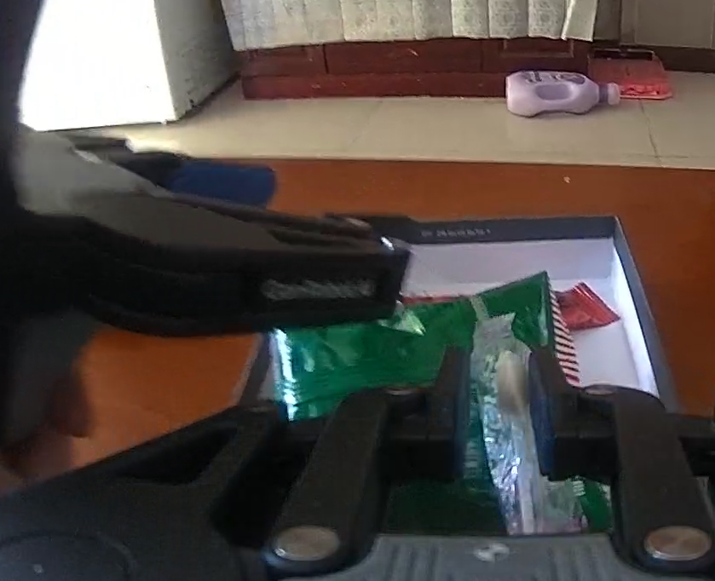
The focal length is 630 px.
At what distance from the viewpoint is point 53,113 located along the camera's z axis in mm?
2143

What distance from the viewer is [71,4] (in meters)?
1.84

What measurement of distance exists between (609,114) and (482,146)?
0.43 metres

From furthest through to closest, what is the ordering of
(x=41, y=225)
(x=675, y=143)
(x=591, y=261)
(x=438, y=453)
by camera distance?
(x=675, y=143) → (x=591, y=261) → (x=41, y=225) → (x=438, y=453)

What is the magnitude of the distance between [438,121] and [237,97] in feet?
2.69

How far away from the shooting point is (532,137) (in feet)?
5.29

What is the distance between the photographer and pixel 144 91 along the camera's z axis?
1.98 m

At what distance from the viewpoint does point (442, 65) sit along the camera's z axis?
74.11 inches

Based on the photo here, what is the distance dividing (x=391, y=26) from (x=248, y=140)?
1.847 ft

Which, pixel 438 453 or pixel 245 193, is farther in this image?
pixel 245 193

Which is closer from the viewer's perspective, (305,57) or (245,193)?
(245,193)

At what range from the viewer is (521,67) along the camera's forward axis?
5.932ft

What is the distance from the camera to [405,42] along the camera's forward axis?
73.78 inches

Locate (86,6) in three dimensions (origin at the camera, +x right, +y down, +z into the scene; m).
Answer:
(-0.960, -0.889, 1.834)

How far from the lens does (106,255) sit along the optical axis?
0.14 metres

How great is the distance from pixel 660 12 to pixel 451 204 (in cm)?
194.2

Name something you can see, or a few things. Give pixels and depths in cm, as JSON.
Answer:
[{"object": "red packet", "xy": [587, 313], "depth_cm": 31.0}, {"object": "box", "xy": [633, 279], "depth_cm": 29.7}]

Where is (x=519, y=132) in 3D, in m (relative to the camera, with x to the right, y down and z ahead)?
(0.439, -0.432, 1.652)
